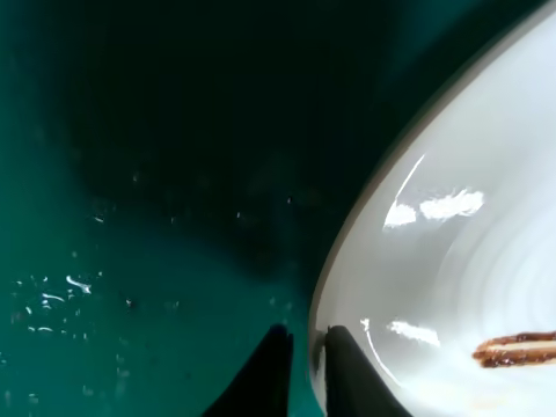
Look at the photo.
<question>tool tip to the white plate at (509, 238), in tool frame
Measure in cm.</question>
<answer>Right: 5.4 cm, up: 2.1 cm, forward: 1.6 cm.</answer>
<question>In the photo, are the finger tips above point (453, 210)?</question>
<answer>No.</answer>
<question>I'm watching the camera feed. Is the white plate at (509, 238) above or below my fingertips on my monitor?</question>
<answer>Above.</answer>
